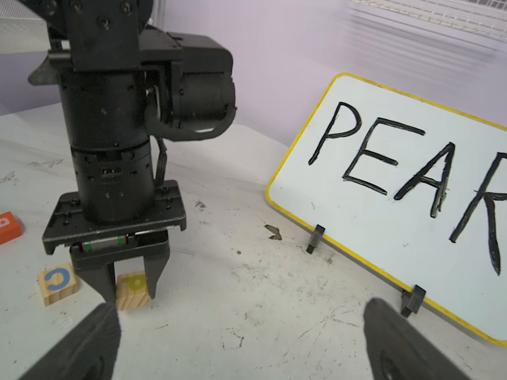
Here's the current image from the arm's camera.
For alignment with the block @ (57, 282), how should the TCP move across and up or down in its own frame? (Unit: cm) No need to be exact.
left by 19; down by 15
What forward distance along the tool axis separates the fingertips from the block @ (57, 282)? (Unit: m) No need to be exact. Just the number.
0.14
